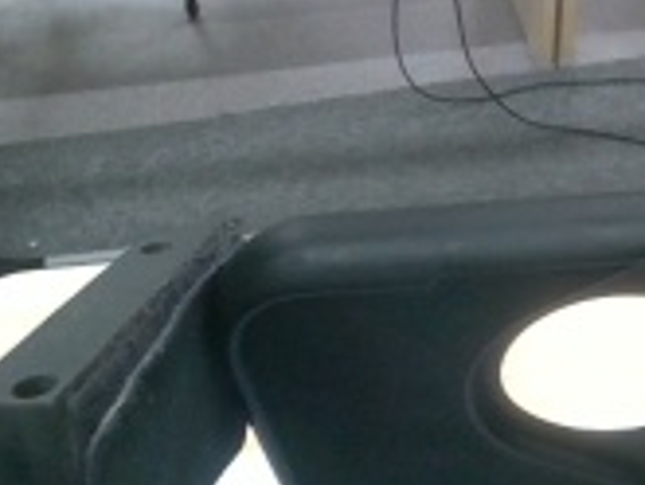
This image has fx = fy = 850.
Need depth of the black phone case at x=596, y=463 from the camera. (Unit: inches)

About 3.6 inches from the camera.

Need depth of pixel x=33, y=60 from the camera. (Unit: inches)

About 69.3 inches from the camera.

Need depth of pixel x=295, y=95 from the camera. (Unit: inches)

About 62.3 inches from the camera.

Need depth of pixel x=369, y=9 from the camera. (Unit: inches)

About 68.3 inches from the camera.

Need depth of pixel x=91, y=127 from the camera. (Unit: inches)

About 63.1 inches from the camera.

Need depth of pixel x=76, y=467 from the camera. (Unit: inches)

About 2.8 inches from the camera.

